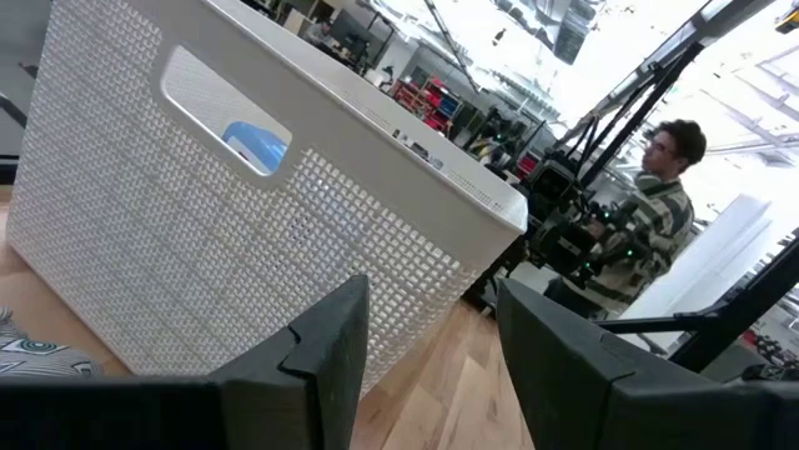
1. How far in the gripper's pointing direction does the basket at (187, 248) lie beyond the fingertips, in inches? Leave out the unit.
4.1
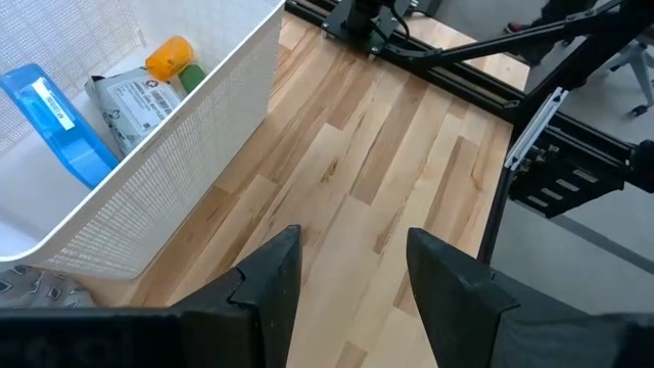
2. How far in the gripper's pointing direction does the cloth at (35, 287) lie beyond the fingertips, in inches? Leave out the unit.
8.2
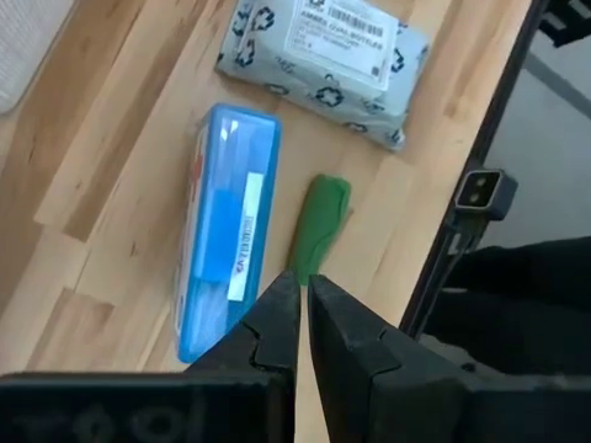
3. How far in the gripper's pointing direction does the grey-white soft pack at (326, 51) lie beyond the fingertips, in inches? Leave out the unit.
10.9
